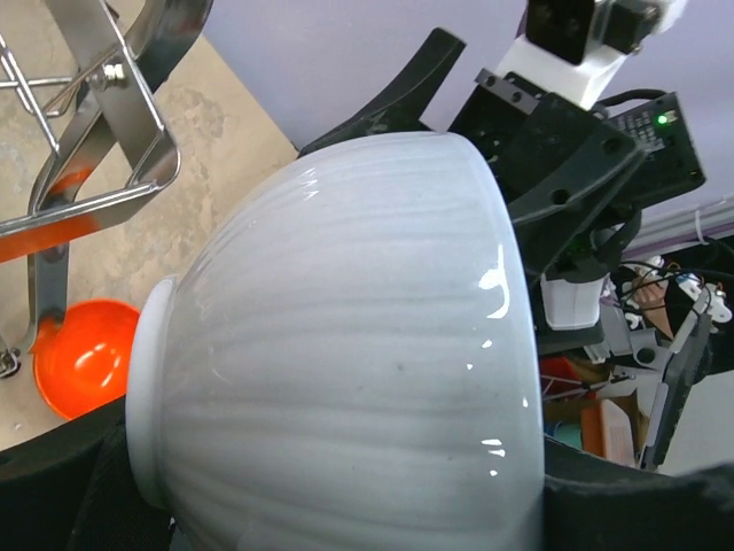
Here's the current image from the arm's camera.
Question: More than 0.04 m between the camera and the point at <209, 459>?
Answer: Yes

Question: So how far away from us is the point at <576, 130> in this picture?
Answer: Approximately 0.251 m

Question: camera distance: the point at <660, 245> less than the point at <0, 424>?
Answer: No

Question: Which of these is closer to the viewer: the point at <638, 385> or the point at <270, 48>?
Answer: The point at <270, 48>

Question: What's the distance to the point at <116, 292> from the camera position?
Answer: Approximately 0.492 m

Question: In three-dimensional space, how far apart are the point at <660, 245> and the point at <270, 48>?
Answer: Approximately 0.608 m

